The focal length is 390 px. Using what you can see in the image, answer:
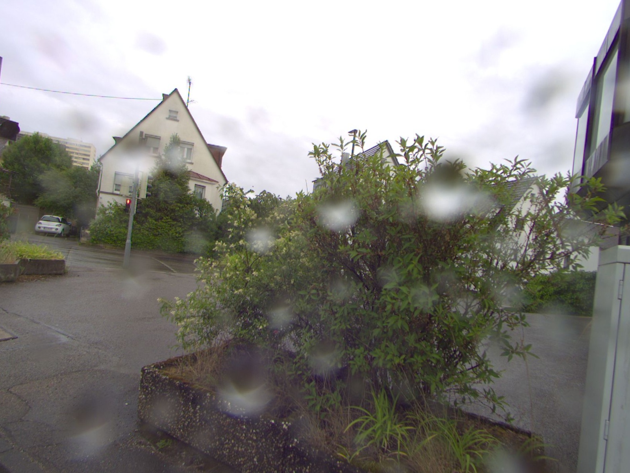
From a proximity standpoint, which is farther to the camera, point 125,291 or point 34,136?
point 34,136

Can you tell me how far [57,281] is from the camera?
7.81 metres

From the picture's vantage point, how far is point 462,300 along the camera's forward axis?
7.04 ft

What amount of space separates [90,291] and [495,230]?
23.9 ft

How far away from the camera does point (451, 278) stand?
2.01 m

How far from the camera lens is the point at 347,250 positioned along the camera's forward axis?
243 centimetres

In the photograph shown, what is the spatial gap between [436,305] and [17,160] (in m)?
43.7

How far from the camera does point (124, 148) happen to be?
25954mm

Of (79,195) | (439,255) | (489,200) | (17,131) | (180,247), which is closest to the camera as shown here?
(439,255)

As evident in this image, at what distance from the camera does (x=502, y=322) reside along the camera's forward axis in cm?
233

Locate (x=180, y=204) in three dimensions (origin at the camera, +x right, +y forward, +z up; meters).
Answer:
(-8.64, 24.47, 1.94)

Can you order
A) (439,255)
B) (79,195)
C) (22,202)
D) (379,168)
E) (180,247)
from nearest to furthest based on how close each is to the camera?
(439,255)
(379,168)
(180,247)
(79,195)
(22,202)

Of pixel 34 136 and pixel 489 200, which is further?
pixel 34 136

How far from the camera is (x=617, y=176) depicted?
8620 mm

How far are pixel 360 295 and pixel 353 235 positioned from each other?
51 cm

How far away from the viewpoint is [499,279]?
7.89 feet

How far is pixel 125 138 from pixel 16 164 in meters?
16.9

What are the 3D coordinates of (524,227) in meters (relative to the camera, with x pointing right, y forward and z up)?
(1.35, 2.60, 0.06)

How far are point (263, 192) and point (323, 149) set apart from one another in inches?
1485

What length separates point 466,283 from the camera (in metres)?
2.20

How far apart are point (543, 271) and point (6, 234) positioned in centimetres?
965

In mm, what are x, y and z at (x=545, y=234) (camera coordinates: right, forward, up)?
(1296, 2261, 9)

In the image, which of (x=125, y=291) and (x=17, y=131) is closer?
(x=17, y=131)
